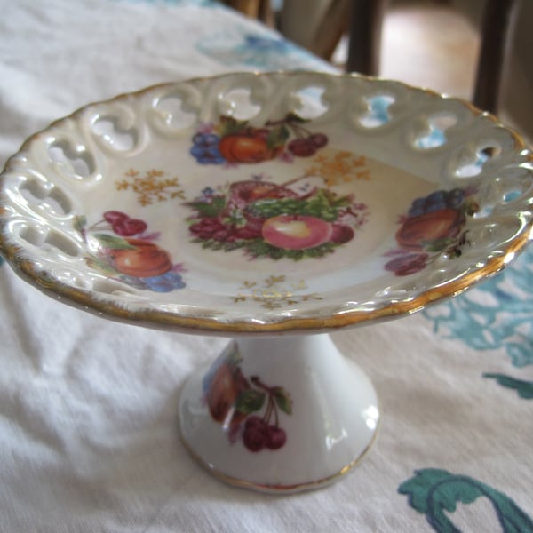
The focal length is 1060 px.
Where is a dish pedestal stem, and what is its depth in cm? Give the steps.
Position in the image: (279, 414)
Edge pixels: (179, 417), (377, 409)
Size in pixels = √((377 - 179)² + (417 - 409)²) = 198 px
True size ≈ 6.9 cm
Depth = focal length × true size / size in pixels = 1060 × 6.9 / 198 = 36.9 cm
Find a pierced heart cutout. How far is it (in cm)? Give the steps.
Position in the image: (73, 158)
Edge pixels: (50, 146), (93, 171)
Size in pixels = √((93 - 50)² + (171 - 146)²) = 50 px
True size ≈ 1.8 cm
Depth = focal length × true size / size in pixels = 1060 × 1.8 / 50 = 38.2 cm
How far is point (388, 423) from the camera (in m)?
0.381
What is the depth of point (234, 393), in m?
0.374
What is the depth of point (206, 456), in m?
0.365
